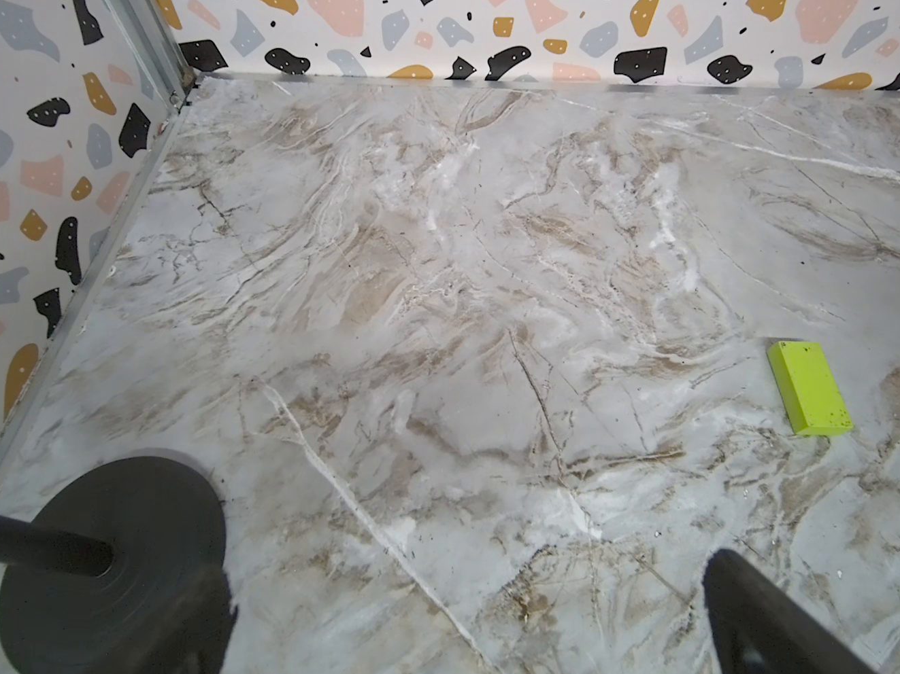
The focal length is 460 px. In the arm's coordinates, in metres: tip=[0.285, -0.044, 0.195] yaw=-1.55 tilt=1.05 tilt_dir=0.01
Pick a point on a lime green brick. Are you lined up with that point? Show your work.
Lime green brick: pixel (807, 384)
Spot straight below the gripper: (445, 623)
Gap right in the picture ~ 0.239 m
Gap up in the picture ~ 0.126 m
Picture right, in the arm's axes = (cos(yaw), sin(yaw)) = (cos(-1.55), sin(-1.55)) = (0.021, -1.000)
Picture up, in the arm's axes = (-sin(yaw), cos(yaw)) = (1.000, 0.021)
Move = gap right * picture right + gap up * picture up = 0.239 * (0.021, -1.000) + 0.126 * (1.000, 0.021) = (0.131, -0.236) m
New position = tip + move = (0.285, -0.044) + (0.131, -0.236) = (0.416, -0.280) m
Length of the move = sqrt(0.131**2 + (-0.236)**2) = 0.270 m
Lined up (within 0.02 m)? 0.270 >= 0.02, so no
